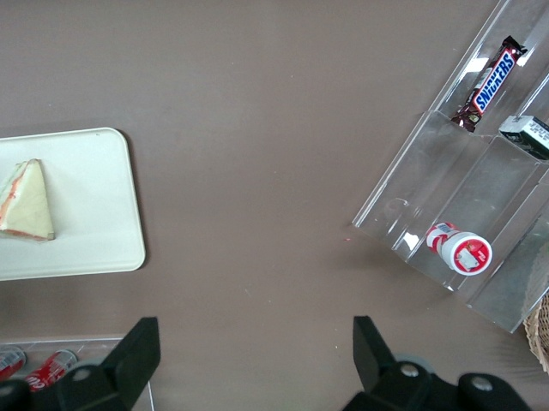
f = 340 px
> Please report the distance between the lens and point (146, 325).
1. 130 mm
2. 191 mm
1
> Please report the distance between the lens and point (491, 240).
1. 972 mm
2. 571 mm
2
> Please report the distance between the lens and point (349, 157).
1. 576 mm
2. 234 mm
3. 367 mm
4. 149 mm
1
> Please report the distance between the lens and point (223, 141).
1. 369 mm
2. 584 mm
2
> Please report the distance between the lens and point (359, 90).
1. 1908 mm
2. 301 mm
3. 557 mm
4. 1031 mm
3
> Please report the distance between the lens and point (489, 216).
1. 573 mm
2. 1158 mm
1
